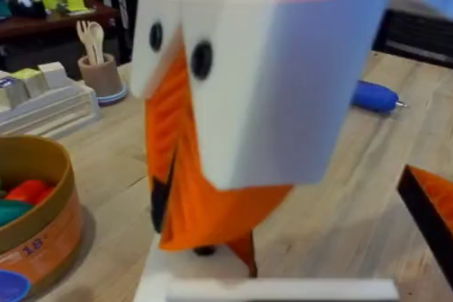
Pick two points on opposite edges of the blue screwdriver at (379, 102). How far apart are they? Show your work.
True size ≈ 4.5 cm
Opposite edges: (377, 112), (383, 86)
Apparent size = √((383 − 377)² + (112 − 86)²) = 27 px
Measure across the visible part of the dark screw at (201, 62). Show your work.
True size ≈ 1.1 cm
Opposite edges: (199, 79), (204, 41)
Apparent size = √((204 − 199)² + (79 − 41)²) = 38 px
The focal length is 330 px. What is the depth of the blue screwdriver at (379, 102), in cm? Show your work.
Depth = focal length × true size ÷ apparent size = 330 × 4.5 ÷ 27 = 55.0 cm
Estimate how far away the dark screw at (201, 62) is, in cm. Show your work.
Depth = focal length × true size ÷ apparent size = 330 × 1.1 ÷ 38 = 9.6 cm
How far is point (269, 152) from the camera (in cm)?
9.2
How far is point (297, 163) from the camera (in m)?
0.097
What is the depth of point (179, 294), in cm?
10.1
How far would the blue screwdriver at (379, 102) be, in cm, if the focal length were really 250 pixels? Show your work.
Depth = focal length × true size ÷ apparent size = 250 × 4.5 ÷ 27 = 41.7 cm
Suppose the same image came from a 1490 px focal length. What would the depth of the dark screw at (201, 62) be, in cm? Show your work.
Depth = focal length × true size ÷ apparent size = 1490 × 1.1 ÷ 38 = 43.1 cm
